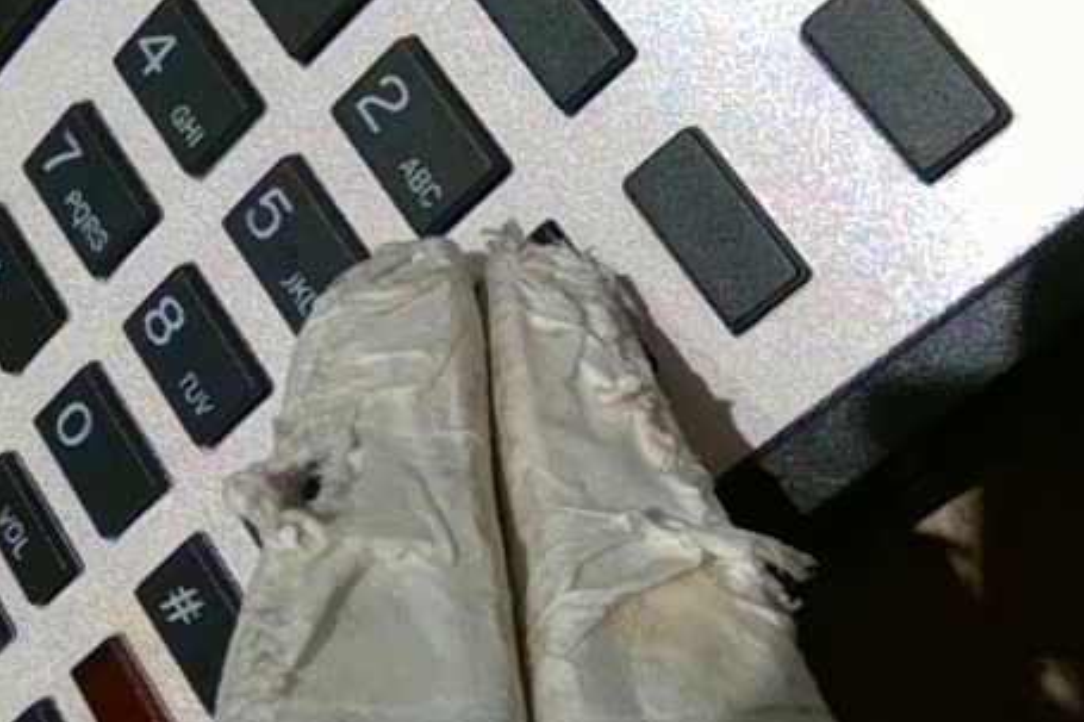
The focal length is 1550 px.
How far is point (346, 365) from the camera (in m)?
0.104
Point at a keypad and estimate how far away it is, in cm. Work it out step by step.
Location: (425, 146)
Edge pixels: (367, 72), (469, 208)
Apparent size = sqrt((469 - 367)^2 + (208 - 72)^2) = 170 px
True size ≈ 1.5 cm
Depth = focal length * true size / apparent size = 1550 * 1.5 / 170 = 13.7 cm
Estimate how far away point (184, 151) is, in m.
0.142
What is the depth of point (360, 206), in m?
0.133
